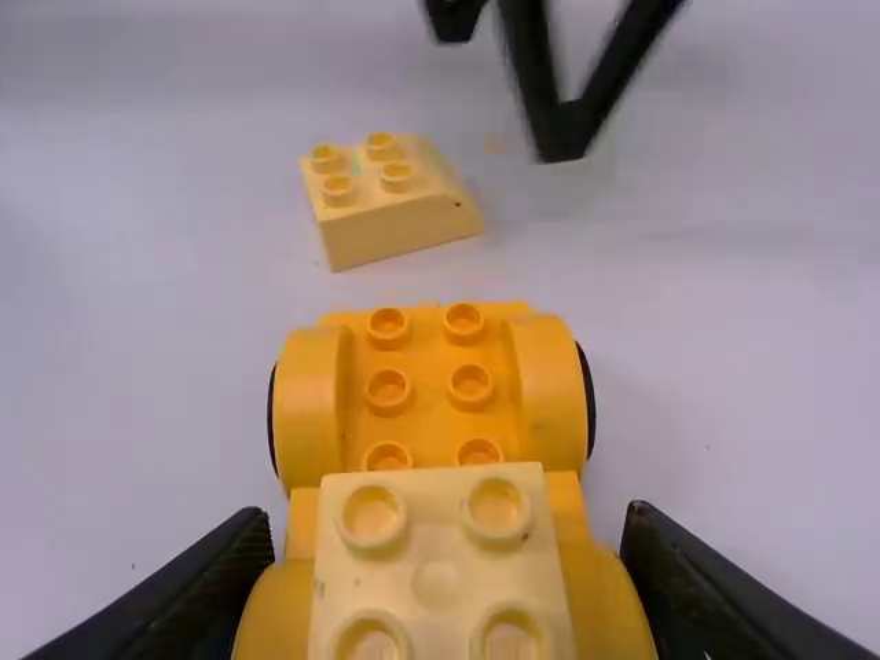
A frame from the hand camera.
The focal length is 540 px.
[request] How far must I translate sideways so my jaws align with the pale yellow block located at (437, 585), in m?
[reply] Left 0.001 m
